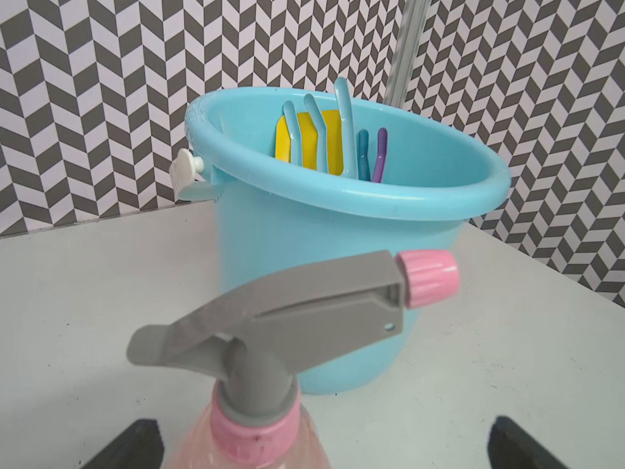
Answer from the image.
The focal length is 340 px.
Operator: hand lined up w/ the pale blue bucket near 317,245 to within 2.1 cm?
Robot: Yes.
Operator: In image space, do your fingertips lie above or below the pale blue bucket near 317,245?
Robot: Below.
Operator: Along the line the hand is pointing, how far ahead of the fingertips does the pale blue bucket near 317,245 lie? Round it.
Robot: 10 cm.
